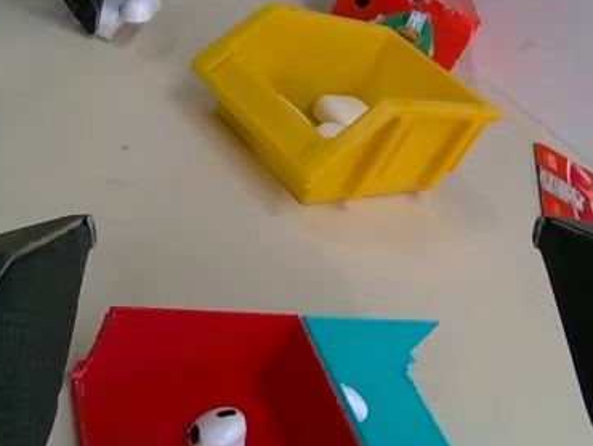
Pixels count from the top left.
| Euclidean distance the surface at (170, 432) to the surface at (412, 369) (m) | 0.135 |
| Euclidean distance the surface at (202, 371) to the surface at (129, 348) (m) | 0.033 |
| Euclidean distance the surface at (201, 360) to the surface at (569, 268) (m) | 0.166 |
| the surface at (412, 369)/the surface at (170, 432) closer to camera | surface at (170, 432) |
